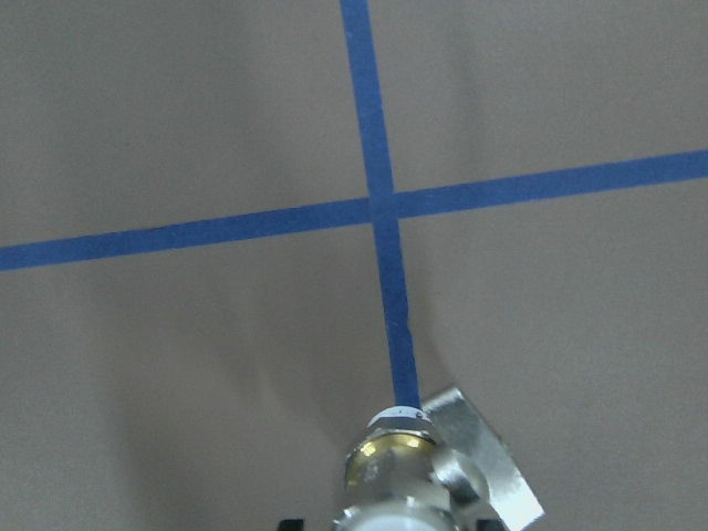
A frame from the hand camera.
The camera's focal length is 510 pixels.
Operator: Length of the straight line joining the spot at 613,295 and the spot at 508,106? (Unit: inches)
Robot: 3.2 inches
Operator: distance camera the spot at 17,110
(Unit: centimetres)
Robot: 20.7 centimetres
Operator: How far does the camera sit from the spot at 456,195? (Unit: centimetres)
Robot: 19.4 centimetres
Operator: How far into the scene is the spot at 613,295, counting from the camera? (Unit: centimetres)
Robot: 19.3 centimetres
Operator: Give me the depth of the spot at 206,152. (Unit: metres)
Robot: 0.202 metres
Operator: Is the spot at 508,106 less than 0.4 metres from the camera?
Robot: yes
